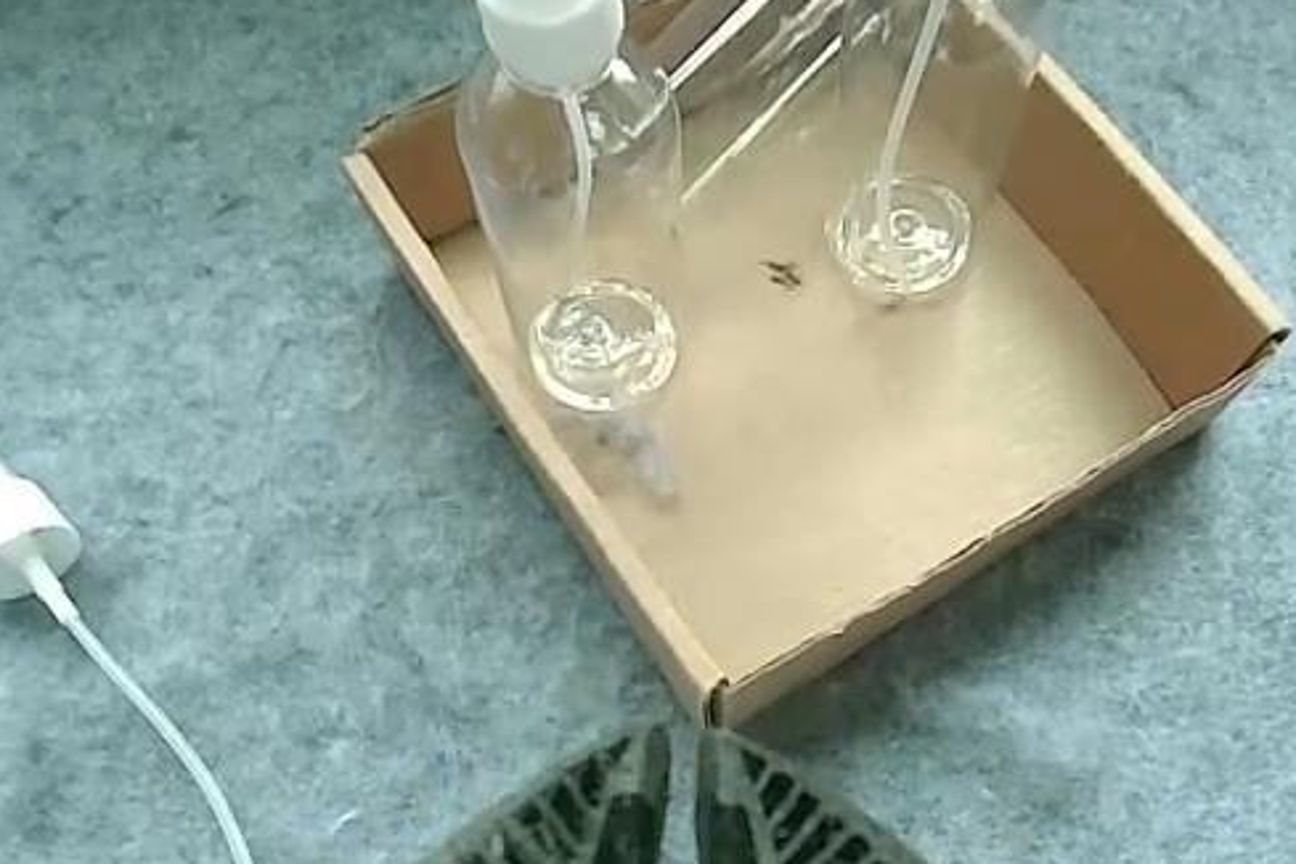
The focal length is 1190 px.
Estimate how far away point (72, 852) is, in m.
0.253
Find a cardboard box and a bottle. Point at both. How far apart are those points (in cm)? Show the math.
Cardboard box: at (862, 451), depth ≈ 28.8 cm
Bottle: at (568, 133), depth ≈ 20.3 cm
Gap in the image plane ≈ 7.4 cm
Depth gap = 28.8 - 20.3 = 8.5 cm
Total distance = √(gap in the image plane² + depth gap²) = √(7.4² + 8.5²) = 11.3 cm
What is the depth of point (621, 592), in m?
0.248
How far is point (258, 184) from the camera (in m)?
0.313
